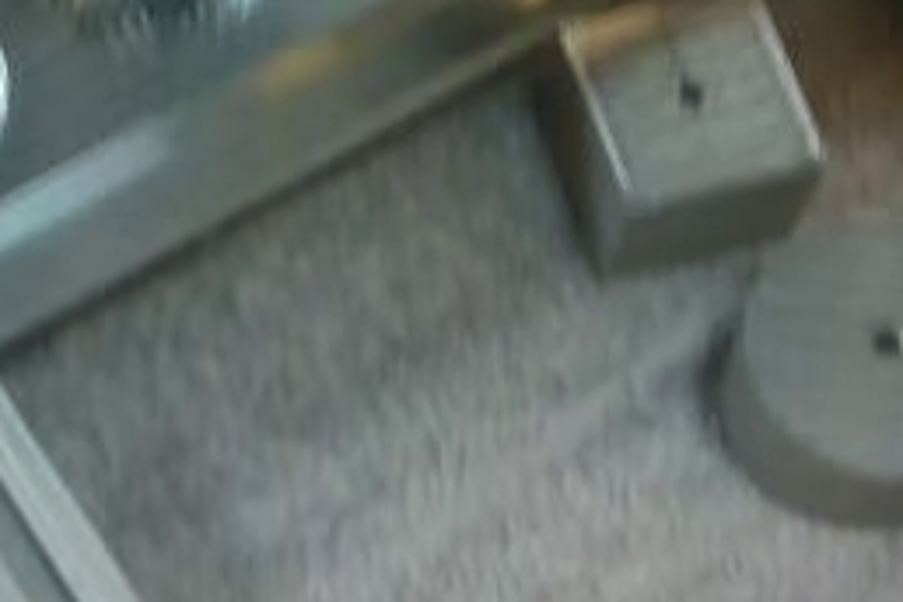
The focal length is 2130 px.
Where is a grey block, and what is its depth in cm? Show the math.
Pixel: (684, 131)
Edges: (643, 0), (720, 251)
Size in pixels = √((720 − 643)² + (251 − 0)²) = 263 px
True size ≈ 4.9 cm
Depth = focal length × true size ÷ size in pixels = 2130 × 4.9 ÷ 263 = 39.7 cm
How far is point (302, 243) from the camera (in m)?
0.407
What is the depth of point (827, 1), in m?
0.435
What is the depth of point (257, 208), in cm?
41.0
